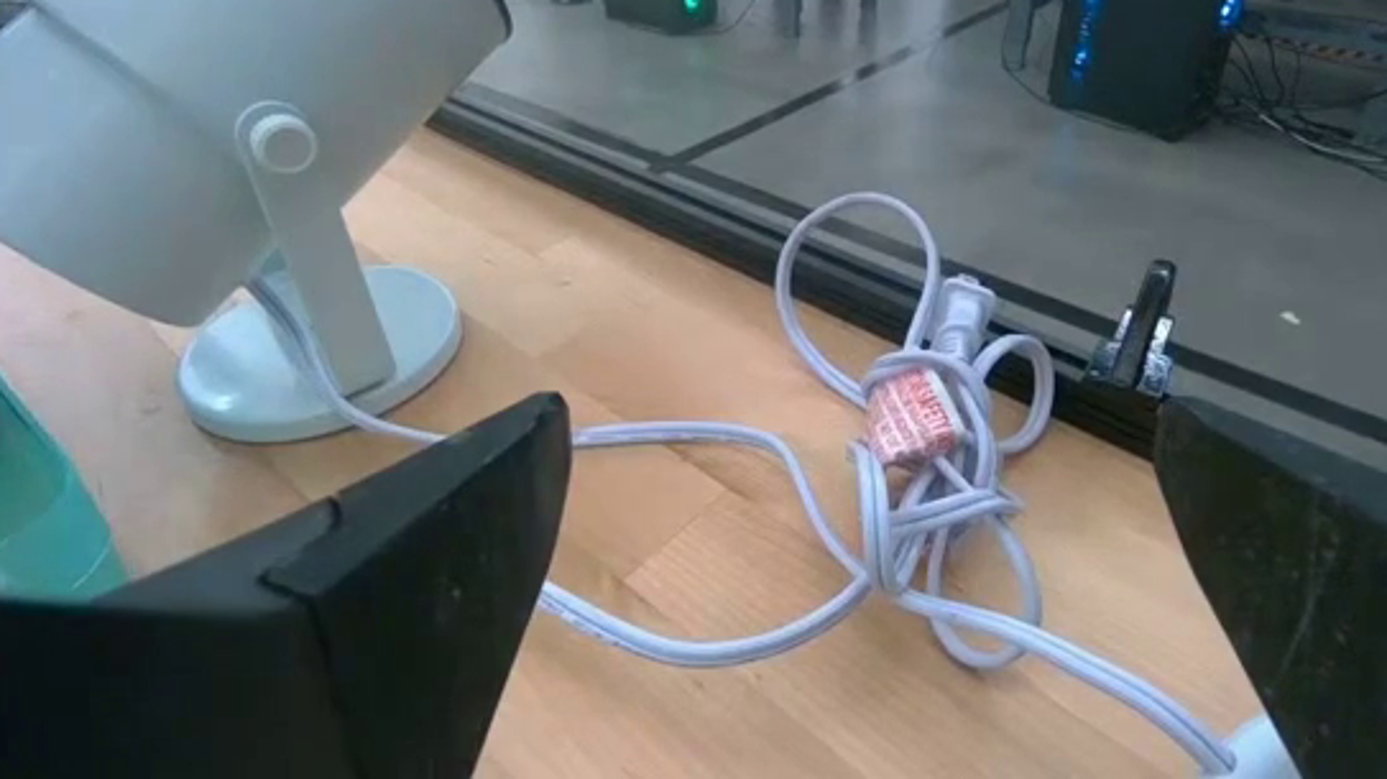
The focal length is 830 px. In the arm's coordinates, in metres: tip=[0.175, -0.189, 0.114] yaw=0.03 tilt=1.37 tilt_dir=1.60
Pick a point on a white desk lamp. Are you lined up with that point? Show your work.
White desk lamp: at (236, 116)
Going straight down, the gripper lands: below the picture
Offset right in the picture ≈ -0.171 m
Offset up in the picture ≈ 0.153 m
Picture right, in the arm's axes = (cos(yaw), sin(yaw)) = (cos(0.03), sin(0.03)) = (1.000, 0.030)
Picture up, in the arm's axes = (-sin(yaw), cos(yaw)) = (-0.030, 1.000)
Move = offset right × picture right + offset up × picture up = -0.171 × (1.000, 0.030) + 0.153 × (-0.030, 1.000) = (-0.176, 0.148) m
Goal = tip + move = (0.175, -0.189) + (-0.176, 0.148) = (-0.001, -0.041) m
Length of the move = √((-0.176)² + 0.148²) = 0.230 m
Lined up (within 0.02 m)? 0.230 ≥ 0.02, so no
